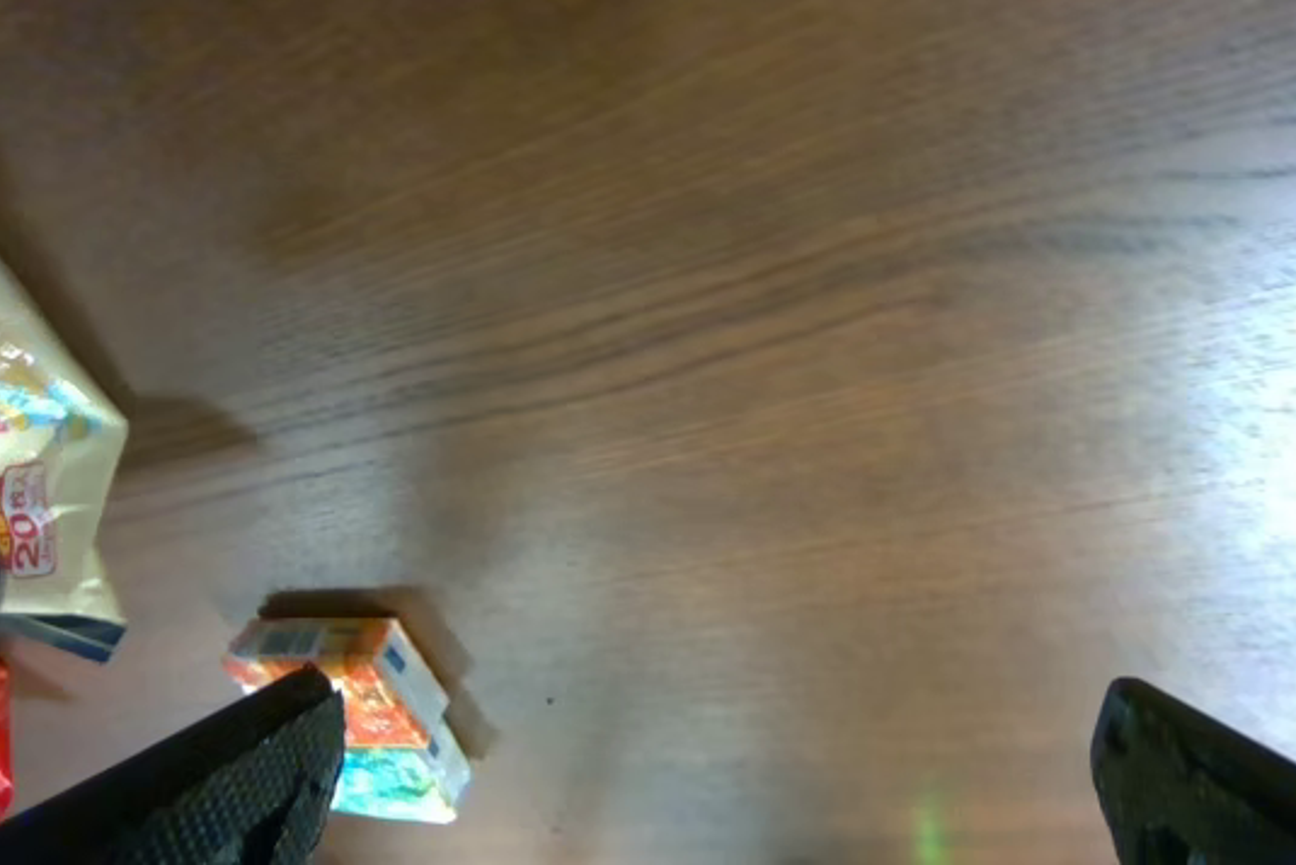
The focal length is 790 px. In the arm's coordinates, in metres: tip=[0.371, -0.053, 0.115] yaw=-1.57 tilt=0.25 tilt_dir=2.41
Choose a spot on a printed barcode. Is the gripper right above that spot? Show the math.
Printed barcode: at (289, 643)
Going straight down, the gripper lands at: (802, 288)
Error right in the picture ≈ -0.188 m
Error up in the picture ≈ -0.163 m
Picture right, in the arm's axes = (cos(yaw), sin(yaw)) = (cos(-1.57), sin(-1.57)) = (0.001, -1.000)
Picture up, in the arm's axes = (-sin(yaw), cos(yaw)) = (1.000, 0.001)
Move = error right × picture right + error up × picture up = -0.188 × (0.001, -1.000) + (-0.163) × (1.000, 0.001) = (-0.163, 0.188) m
Target = tip + move = (0.371, -0.053) + (-0.163, 0.188) = (0.208, 0.135) m
Distance to move = √((-0.163)² + 0.188²) = 0.249 m
Lined up (within 0.02 m)? 0.249 ≥ 0.02, so no
